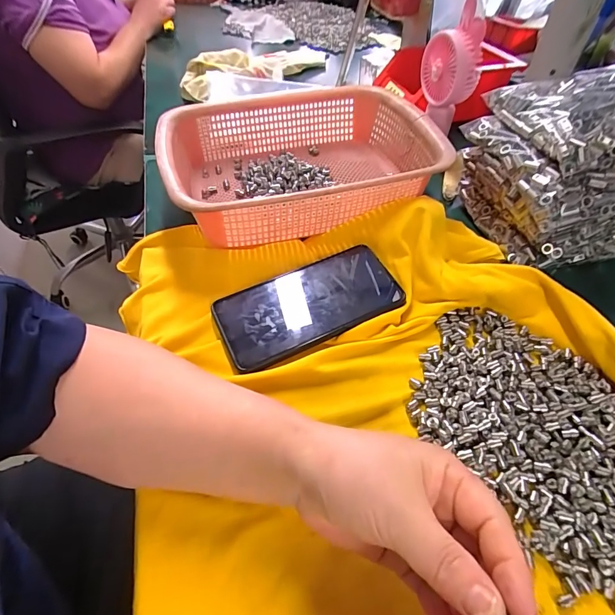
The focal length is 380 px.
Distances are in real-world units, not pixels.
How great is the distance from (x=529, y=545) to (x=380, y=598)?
0.098 meters

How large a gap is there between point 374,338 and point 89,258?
4.399 feet

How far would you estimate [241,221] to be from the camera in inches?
14.25

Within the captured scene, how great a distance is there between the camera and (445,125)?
0.501 metres

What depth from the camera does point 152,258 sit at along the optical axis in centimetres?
39.3

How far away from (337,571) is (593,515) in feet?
0.539

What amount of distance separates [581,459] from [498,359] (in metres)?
0.088

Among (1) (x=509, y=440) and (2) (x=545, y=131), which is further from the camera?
(2) (x=545, y=131)

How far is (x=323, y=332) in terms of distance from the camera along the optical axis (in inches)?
12.82

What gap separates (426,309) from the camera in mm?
347

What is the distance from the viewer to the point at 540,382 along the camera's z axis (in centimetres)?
30.3

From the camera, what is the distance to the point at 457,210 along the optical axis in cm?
46.3

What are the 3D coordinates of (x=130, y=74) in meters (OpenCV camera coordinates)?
(-0.402, -0.530, 0.870)

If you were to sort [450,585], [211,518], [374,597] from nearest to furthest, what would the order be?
[450,585] → [374,597] → [211,518]

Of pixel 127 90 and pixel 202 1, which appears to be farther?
pixel 202 1

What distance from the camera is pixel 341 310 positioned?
33.6cm

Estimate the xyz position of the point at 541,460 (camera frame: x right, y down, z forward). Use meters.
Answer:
(0.160, 0.105, 0.262)

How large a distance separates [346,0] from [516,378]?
1311 mm

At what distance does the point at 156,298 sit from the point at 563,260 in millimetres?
402

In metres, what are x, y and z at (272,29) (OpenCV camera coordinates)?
(-0.083, -0.659, 0.908)

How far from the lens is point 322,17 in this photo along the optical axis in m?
0.982

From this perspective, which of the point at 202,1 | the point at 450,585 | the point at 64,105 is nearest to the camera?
the point at 450,585

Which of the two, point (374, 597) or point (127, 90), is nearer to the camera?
point (374, 597)
